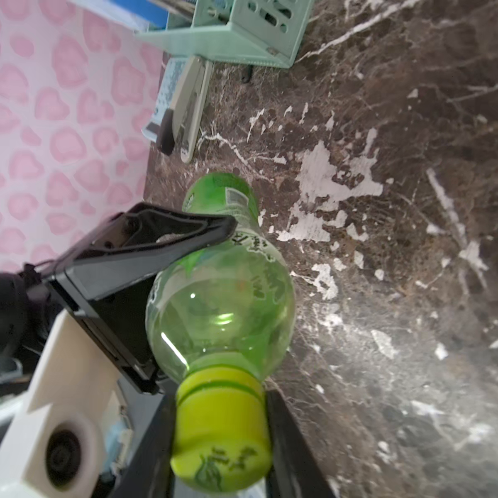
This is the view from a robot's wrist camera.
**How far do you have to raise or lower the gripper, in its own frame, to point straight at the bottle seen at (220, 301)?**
0.023 m up

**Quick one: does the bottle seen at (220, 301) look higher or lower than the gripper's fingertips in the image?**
Higher

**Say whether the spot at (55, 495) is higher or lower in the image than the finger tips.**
Lower

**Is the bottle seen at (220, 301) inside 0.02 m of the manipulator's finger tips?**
No

